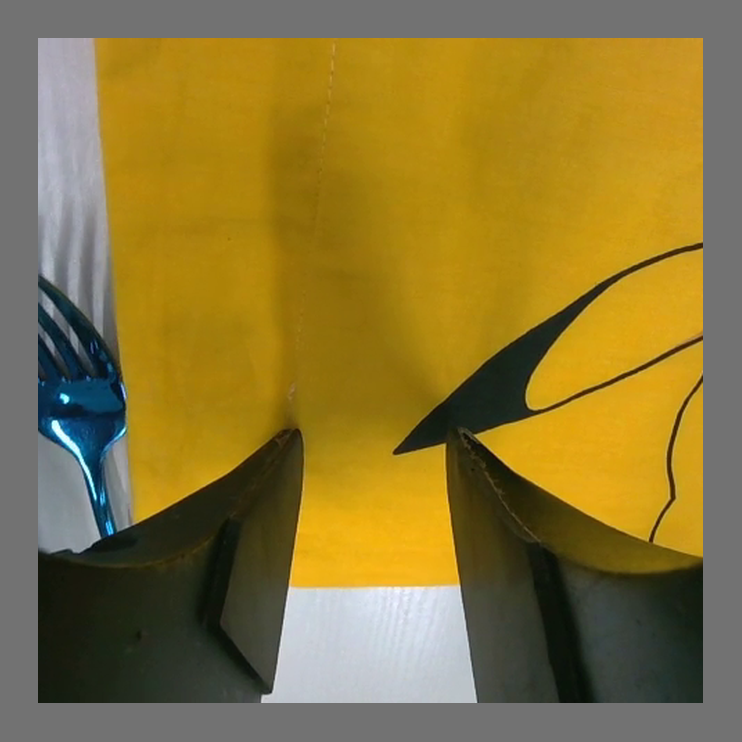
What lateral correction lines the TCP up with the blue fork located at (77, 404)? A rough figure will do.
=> 7 cm left
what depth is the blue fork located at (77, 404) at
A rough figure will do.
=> 13 cm
